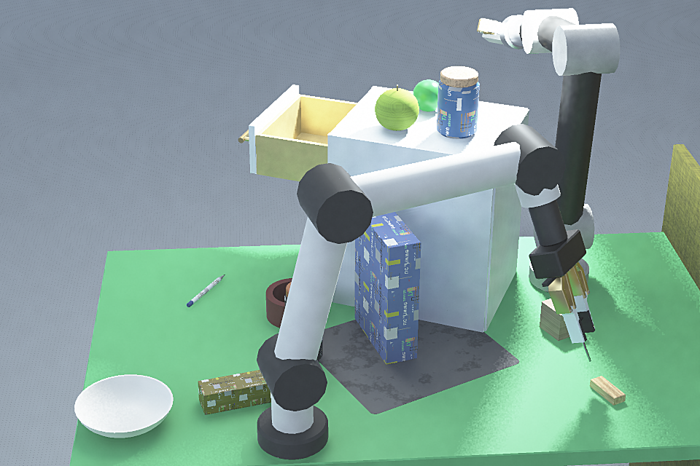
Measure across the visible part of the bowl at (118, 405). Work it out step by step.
True size ≈ 15.1 cm
Edges: (75, 410), (172, 401)
Size in pixels = √((172 − 75)² + (410 − 401)²) = 97 px
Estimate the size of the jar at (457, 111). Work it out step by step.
True size ≈ 12.2 cm
Edges: (456, 138), (459, 66)
Size in pixels = √((459 − 456)² + (138 − 66)²) = 72 px
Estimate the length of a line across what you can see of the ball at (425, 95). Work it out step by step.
True size ≈ 5.4 cm
Edges: (425, 80), (425, 111)
Size in pixels = 111 − 80 = 31 px
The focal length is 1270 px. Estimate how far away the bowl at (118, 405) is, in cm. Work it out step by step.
Distance = focal length × true size ÷ size in pixels = 1270 × 15.1 ÷ 97 = 197.7 cm
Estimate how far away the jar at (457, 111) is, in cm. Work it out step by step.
Distance = focal length × true size ÷ size in pixels = 1270 × 12.2 ÷ 72 = 215.2 cm
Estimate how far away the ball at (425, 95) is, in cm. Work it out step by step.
Distance = focal length × true size ÷ size in pixels = 1270 × 5.4 ÷ 31 = 221.2 cm
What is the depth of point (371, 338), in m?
2.223
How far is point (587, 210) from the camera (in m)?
2.340
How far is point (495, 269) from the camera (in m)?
2.247
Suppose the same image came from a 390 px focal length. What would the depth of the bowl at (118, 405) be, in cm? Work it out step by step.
Distance = focal length × true size ÷ size in pixels = 390 × 15.1 ÷ 97 = 60.7 cm
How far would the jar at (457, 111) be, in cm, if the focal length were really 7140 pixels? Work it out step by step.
Distance = focal length × true size ÷ size in pixels = 7140 × 12.2 ÷ 72 = 1209.8 cm
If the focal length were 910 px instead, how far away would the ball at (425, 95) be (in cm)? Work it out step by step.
Distance = focal length × true size ÷ size in pixels = 910 × 5.4 ÷ 31 = 158.5 cm
